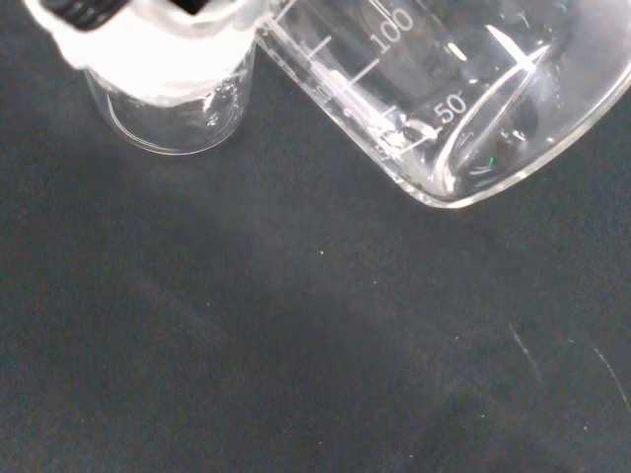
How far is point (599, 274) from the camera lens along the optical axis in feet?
0.860

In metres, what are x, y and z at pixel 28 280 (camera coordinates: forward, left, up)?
(0.216, 0.103, -0.015)

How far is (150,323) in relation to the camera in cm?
21.9

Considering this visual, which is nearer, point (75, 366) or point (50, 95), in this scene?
point (75, 366)

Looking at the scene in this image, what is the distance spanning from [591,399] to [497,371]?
0.040 metres

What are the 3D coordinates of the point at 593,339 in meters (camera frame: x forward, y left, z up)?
(0.252, -0.114, -0.042)

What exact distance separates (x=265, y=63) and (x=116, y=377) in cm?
14.4

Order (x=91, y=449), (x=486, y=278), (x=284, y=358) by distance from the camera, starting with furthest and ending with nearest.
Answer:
(x=486, y=278) → (x=284, y=358) → (x=91, y=449)

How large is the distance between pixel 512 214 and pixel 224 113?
130 mm

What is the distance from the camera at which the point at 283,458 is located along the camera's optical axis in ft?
0.701

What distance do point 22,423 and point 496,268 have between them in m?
0.187

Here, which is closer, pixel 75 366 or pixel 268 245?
pixel 75 366

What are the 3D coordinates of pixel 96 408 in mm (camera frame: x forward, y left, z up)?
(207, 76, -58)

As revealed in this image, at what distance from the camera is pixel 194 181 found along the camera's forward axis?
24.0 centimetres

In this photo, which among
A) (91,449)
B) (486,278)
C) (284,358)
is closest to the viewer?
(91,449)

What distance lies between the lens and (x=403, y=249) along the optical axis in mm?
248

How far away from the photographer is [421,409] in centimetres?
22.9

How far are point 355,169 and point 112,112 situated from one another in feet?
0.324

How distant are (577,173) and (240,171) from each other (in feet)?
0.502

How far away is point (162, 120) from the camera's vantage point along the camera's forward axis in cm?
22.1

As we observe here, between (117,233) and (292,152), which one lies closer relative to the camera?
(117,233)

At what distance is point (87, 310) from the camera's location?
0.711 ft

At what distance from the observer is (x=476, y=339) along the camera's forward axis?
242mm
